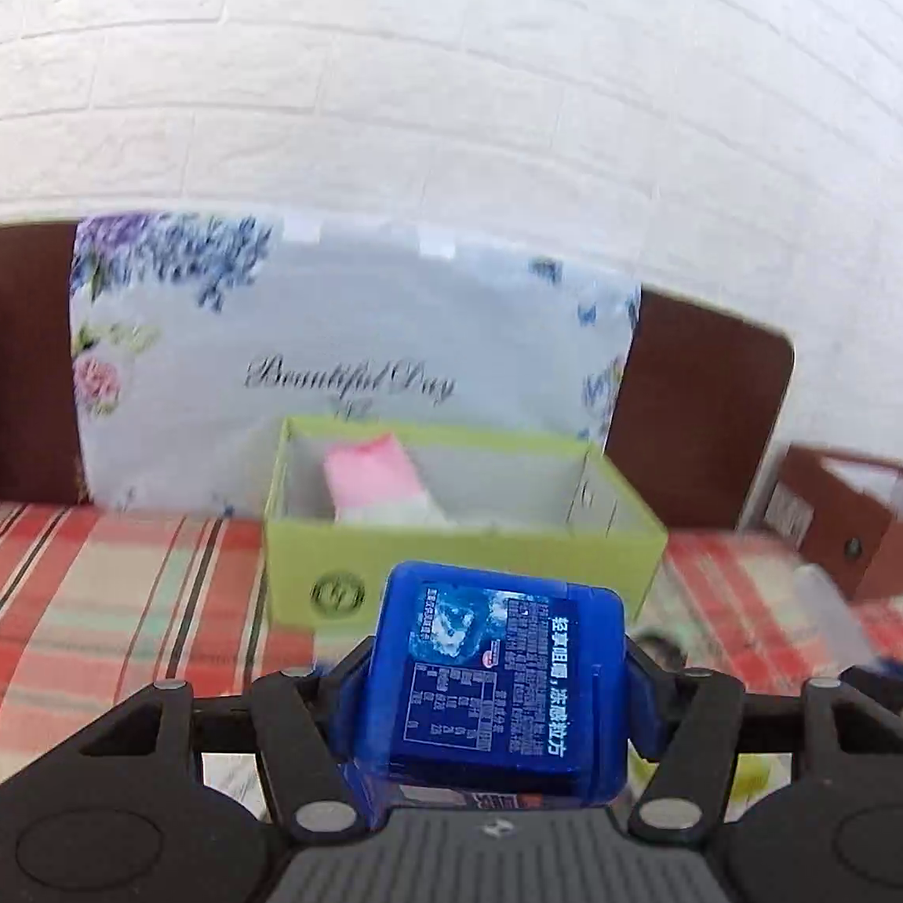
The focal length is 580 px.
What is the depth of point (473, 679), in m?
0.112
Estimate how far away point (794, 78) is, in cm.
42.2
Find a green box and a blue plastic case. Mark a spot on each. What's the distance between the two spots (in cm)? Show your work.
Green box: pixel (537, 502), depth ≈ 55.1 cm
Blue plastic case: pixel (497, 679), depth ≈ 11.3 cm
Gap in the image plane ≈ 5.3 cm
Depth gap = 55.1 - 11.3 = 43.8 cm
Straight-line distance = sqrt(gap in the image plane^2 + depth gap^2) = sqrt(5.3^2 + 43.8^2) = 44.1 cm
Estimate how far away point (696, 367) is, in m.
0.539
